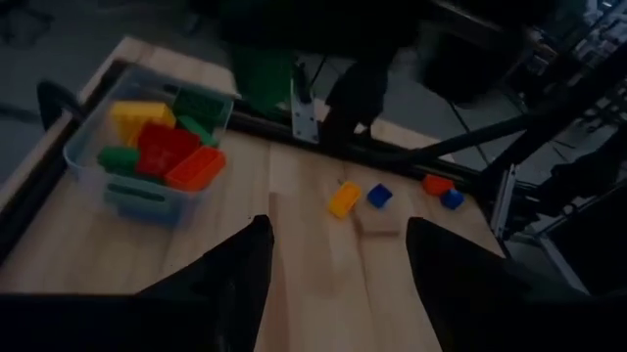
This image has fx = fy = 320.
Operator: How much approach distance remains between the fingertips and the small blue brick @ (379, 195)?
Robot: 41 cm
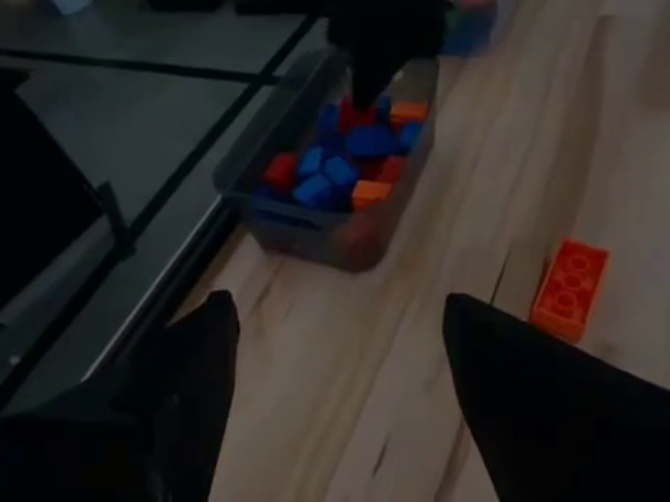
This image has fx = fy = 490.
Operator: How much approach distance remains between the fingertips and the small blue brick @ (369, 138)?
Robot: 34 cm
